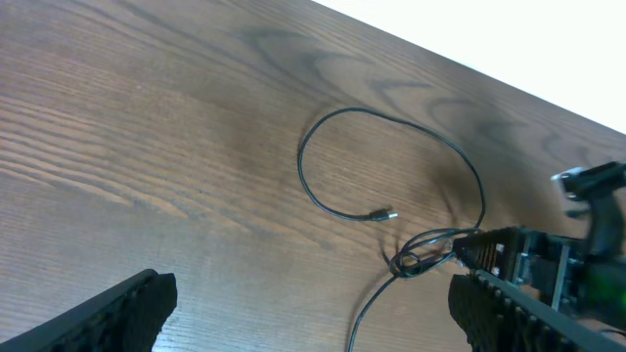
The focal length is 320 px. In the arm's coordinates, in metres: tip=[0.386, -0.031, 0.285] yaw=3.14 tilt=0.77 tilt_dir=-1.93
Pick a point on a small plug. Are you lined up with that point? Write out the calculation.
Small plug: at (379, 215)
Going straight down, the gripper lands at: (231, 265)
Error right in the picture ≈ 0.190 m
Error up in the picture ≈ 0.065 m
Picture right, in the arm's axes = (cos(yaw), sin(yaw)) = (cos(3.14), sin(3.14)) = (-1.000, 0.002)
Picture up, in the arm's axes = (-sin(yaw), cos(yaw)) = (-0.002, -1.000)
Move = error right × picture right + error up × picture up = 0.190 × (-1.000, 0.002) + 0.065 × (-0.002, -1.000) = (-0.190, -0.065) m
Target = tip + move = (0.386, -0.031) + (-0.190, -0.065) = (0.196, -0.096) m
Length of the move = √((-0.190)² + (-0.065)²) = 0.201 m
Lined up (within 0.02 m)? 0.201 ≥ 0.02, so no
